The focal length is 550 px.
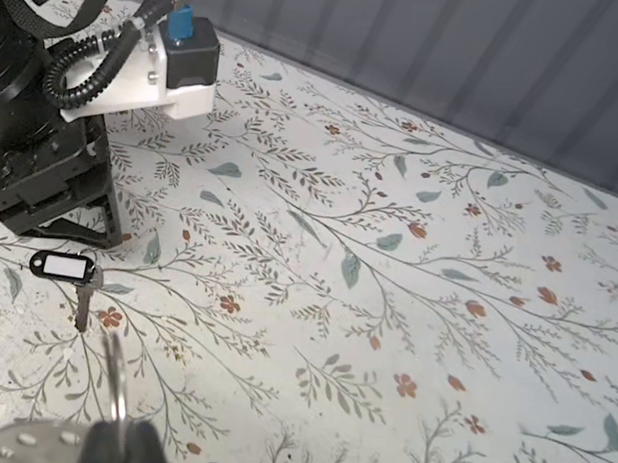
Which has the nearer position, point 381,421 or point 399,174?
point 381,421

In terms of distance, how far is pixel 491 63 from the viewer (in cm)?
66.1

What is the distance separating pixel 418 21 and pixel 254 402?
1.436 feet

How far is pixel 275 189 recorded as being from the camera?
51.6 cm

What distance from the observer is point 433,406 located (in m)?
0.440

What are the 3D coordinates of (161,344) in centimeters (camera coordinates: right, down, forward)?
(-10.1, 7.4, 37.9)

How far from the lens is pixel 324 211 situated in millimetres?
521

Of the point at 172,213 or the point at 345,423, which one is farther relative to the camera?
the point at 172,213

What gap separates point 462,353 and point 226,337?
0.179 metres

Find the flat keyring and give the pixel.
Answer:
(24, 437)

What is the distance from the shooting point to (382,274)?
50.1 cm

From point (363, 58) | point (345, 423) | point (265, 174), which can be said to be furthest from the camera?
point (363, 58)

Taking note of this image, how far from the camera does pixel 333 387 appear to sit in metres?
0.417

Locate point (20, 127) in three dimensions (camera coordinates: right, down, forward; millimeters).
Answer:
(-150, -49, 260)

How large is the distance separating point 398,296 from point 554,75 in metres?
0.314

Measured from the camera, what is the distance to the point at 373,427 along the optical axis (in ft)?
1.351

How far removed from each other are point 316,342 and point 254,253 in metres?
0.078

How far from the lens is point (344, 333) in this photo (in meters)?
0.449
